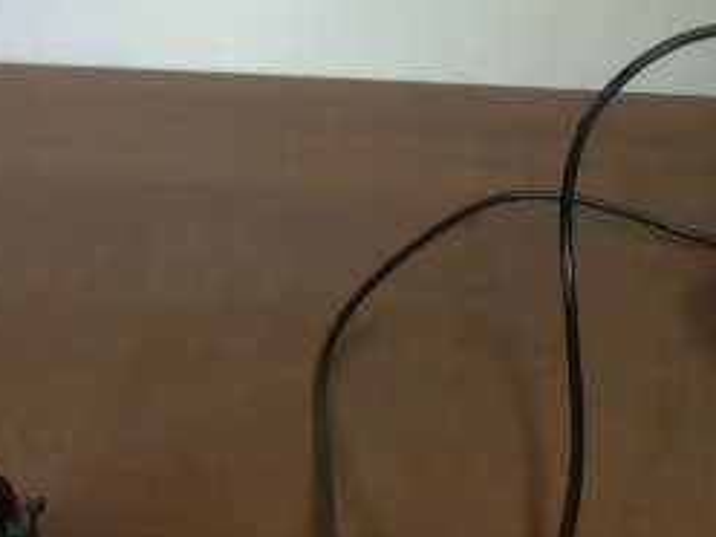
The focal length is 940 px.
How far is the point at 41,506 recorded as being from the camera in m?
0.335

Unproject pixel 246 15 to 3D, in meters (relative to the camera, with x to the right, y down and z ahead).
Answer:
(-0.071, -0.166, 0.617)

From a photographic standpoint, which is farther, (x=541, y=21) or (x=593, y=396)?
(x=541, y=21)

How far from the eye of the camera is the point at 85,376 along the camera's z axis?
0.389 meters

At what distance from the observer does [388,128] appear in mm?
563

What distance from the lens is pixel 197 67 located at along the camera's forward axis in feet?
2.112

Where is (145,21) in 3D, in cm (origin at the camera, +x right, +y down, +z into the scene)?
(-13.8, -16.5, 63.2)

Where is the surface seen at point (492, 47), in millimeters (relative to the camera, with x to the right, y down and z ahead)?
(89, -146, 602)

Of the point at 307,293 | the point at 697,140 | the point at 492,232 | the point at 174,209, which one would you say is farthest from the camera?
the point at 697,140

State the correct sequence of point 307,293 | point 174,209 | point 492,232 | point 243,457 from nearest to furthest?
point 243,457
point 307,293
point 492,232
point 174,209

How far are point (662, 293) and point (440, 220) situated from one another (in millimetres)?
119

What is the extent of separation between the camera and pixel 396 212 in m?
0.482

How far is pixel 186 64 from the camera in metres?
0.645

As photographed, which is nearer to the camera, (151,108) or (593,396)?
(593,396)

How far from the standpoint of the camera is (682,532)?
308 millimetres

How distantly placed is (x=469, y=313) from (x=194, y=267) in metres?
0.131

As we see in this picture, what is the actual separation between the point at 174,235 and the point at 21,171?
4.60 inches

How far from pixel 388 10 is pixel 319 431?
334 millimetres

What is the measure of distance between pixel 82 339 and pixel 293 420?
10.4 cm

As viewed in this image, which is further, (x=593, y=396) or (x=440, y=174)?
(x=440, y=174)

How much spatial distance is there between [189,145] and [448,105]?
0.162m

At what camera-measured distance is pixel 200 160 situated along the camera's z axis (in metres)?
0.538

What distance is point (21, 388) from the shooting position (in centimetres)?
38.6
